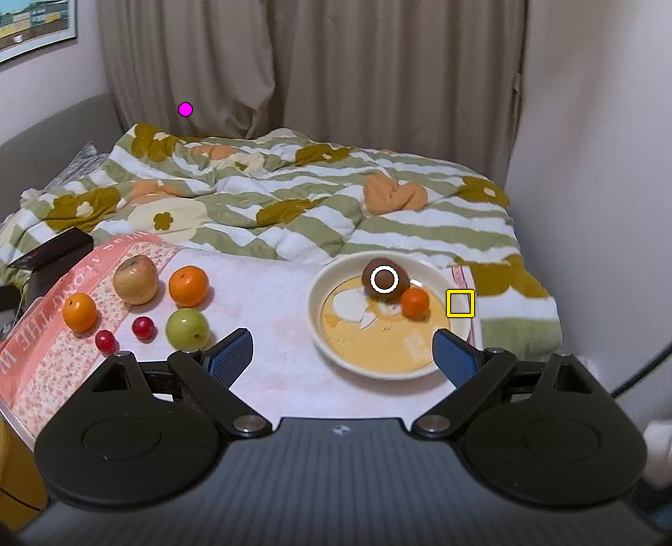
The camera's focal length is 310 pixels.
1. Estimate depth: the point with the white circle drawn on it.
0.392 m
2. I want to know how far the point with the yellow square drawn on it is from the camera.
0.370 m
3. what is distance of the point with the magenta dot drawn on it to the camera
1.314 m
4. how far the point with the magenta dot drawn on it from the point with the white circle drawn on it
1.464 m
